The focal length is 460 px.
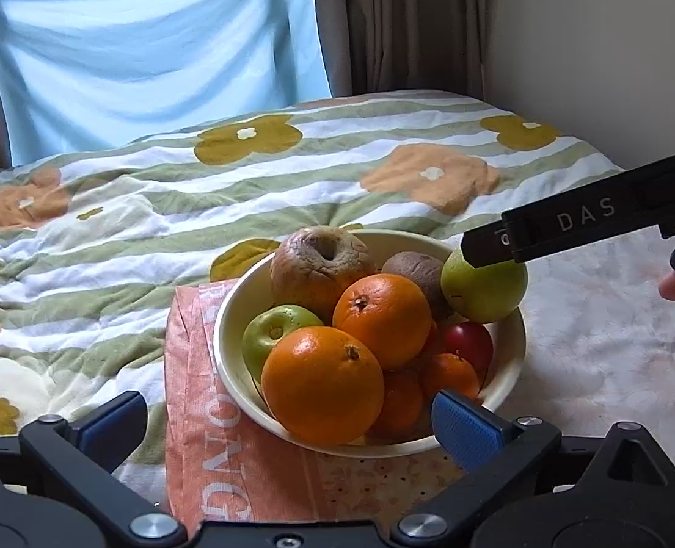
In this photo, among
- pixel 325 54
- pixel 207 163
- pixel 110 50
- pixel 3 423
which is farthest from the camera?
pixel 325 54

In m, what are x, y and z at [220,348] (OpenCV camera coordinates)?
(-0.071, 0.046, 0.271)

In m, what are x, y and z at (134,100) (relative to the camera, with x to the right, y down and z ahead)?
(-0.662, -0.586, 1.331)

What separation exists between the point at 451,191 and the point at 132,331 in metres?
0.614

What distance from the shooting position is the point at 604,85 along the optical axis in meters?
1.005

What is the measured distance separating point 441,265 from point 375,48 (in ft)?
4.360

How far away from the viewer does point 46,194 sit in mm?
934

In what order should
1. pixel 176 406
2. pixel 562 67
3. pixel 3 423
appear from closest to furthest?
pixel 176 406, pixel 3 423, pixel 562 67

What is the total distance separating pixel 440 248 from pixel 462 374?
12.3 cm

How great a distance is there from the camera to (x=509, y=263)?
0.268m

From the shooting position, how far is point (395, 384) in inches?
9.46

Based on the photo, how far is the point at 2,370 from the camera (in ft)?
1.699

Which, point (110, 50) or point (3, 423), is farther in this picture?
point (110, 50)

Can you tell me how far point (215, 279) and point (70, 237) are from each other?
0.370 meters

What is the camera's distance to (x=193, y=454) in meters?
0.235

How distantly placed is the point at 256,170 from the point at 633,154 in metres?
0.969

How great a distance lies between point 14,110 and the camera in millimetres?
1169

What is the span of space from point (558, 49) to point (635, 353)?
1172mm

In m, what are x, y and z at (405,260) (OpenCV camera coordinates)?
(0.049, -0.010, 0.322)

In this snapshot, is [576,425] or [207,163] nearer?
[576,425]

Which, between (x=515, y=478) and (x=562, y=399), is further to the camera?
(x=562, y=399)

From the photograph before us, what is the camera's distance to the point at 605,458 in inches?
3.08

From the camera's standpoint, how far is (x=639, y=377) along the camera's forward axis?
0.888ft
